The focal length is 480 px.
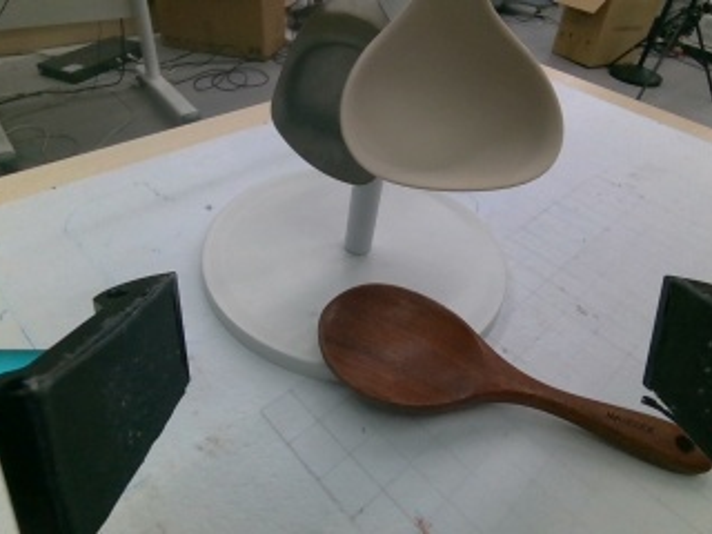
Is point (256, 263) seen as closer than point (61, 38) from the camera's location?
Yes

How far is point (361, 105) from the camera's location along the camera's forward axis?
19.0 cm

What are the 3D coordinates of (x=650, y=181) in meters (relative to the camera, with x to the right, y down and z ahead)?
(0.292, -0.085, 0.468)

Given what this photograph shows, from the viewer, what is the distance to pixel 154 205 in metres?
0.375

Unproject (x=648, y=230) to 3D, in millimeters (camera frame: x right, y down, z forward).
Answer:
(251, -31, 406)

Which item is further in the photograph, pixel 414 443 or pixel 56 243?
pixel 56 243

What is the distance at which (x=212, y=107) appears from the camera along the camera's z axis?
6.140ft

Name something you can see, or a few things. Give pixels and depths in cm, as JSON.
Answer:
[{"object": "darker spoon bowl", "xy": [312, 101], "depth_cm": 23.0}]

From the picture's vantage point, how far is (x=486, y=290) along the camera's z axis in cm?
32.0

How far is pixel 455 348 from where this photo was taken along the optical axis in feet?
0.869

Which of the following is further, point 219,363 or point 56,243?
point 56,243

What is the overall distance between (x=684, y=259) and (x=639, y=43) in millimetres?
2961

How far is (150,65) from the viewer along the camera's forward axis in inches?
72.23

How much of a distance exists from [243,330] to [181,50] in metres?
2.374

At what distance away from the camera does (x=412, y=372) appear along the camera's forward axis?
0.256 meters

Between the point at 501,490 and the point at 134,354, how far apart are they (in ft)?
0.699

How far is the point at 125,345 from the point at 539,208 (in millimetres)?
400

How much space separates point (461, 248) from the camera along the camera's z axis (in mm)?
351
